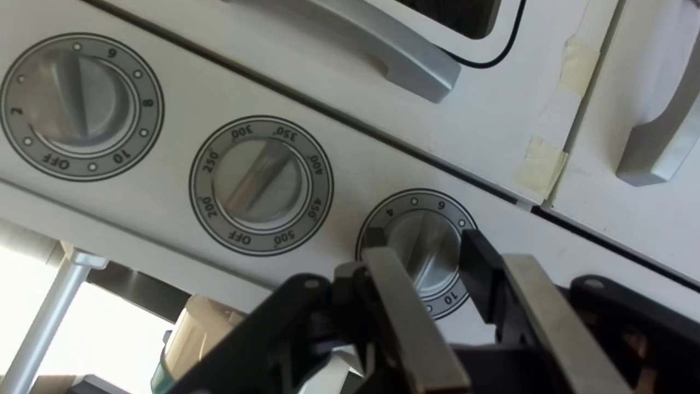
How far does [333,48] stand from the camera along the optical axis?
0.545 feet

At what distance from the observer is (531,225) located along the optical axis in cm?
18.1

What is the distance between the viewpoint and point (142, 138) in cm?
15.4

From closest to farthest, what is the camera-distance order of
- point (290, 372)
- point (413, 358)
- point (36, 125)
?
point (413, 358) < point (290, 372) < point (36, 125)

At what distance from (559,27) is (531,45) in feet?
0.056

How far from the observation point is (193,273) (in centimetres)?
15.3

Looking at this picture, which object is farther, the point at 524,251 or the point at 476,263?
the point at 524,251

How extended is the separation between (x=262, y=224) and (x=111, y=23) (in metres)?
0.096

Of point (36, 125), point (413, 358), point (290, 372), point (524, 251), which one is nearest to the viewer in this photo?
point (413, 358)

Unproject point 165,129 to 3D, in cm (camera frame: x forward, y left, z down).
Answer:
(15.6, 7.2, -2.7)

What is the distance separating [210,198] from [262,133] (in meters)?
0.033

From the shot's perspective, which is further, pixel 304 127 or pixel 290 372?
pixel 304 127

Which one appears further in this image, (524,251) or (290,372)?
(524,251)

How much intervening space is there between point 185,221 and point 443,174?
0.354 feet

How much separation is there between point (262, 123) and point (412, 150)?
0.065 metres

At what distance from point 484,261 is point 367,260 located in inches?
1.90

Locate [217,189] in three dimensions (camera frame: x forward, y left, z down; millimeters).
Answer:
(152, 51, -4)

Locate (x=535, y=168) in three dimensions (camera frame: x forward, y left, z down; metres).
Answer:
(0.179, -0.082, -0.014)

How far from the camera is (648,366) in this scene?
10.6 centimetres

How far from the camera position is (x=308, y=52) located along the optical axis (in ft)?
0.540

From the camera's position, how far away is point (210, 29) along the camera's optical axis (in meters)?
0.159

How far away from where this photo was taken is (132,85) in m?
0.155

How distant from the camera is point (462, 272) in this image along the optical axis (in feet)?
0.559
